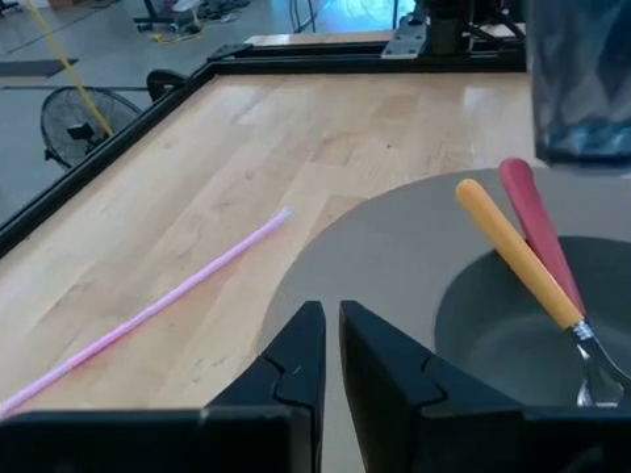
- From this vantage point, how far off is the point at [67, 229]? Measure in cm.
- 43.8 centimeters or so.
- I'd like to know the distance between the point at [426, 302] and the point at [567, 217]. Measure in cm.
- The distance is about 14.1 centimeters.
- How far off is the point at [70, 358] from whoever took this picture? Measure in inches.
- Estimated at 12.2 inches.
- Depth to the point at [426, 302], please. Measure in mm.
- About 303 millimeters from the camera.
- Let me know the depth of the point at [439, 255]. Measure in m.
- Looks like 0.335 meters.
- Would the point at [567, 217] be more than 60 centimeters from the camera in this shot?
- no
